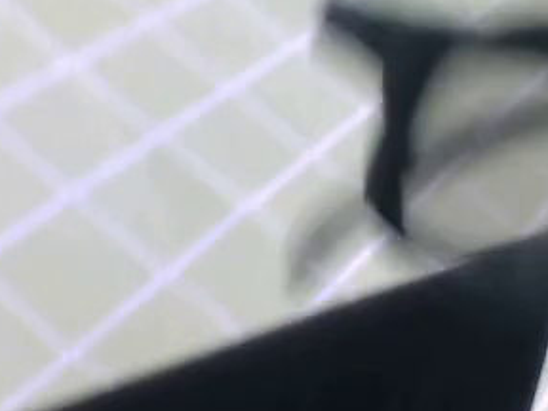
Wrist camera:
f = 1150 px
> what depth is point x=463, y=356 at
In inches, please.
Its depth is about 11.1 inches.
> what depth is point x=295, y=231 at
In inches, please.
Its depth is about 15.3 inches.
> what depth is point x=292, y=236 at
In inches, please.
Its depth is about 15.2 inches.
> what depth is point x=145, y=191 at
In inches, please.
Its depth is about 14.6 inches.
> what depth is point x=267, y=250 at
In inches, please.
Its depth is about 14.9 inches.
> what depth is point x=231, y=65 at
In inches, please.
Its depth is about 17.2 inches.
